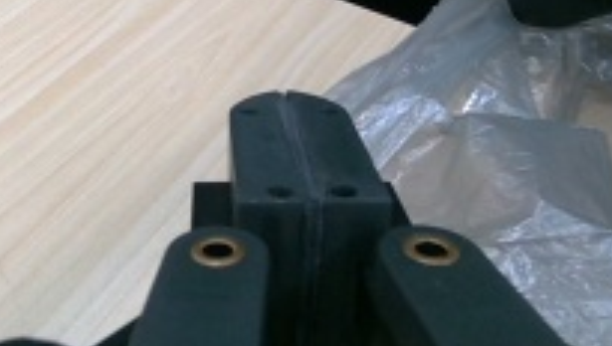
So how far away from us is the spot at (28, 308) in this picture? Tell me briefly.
26.3 centimeters from the camera.

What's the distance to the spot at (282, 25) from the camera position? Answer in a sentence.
That's 41.7 centimeters.

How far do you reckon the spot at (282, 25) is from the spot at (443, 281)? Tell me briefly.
Somewhere around 36.5 centimeters.

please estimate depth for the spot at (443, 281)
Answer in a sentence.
It's about 7.0 centimeters away.

